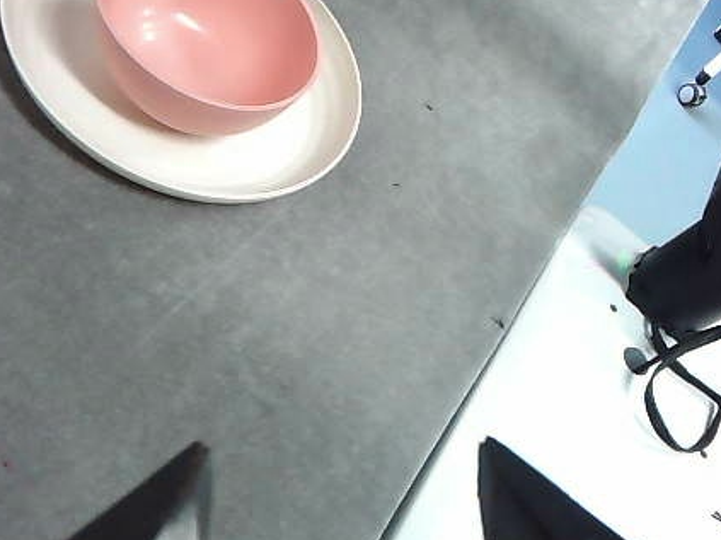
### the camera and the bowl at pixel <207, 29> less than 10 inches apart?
No

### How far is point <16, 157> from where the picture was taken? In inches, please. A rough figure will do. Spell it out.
Fifteen inches

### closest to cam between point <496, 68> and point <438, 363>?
Point <438, 363>

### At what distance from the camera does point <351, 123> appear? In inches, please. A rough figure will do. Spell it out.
Eighteen inches

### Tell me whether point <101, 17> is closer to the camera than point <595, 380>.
Yes

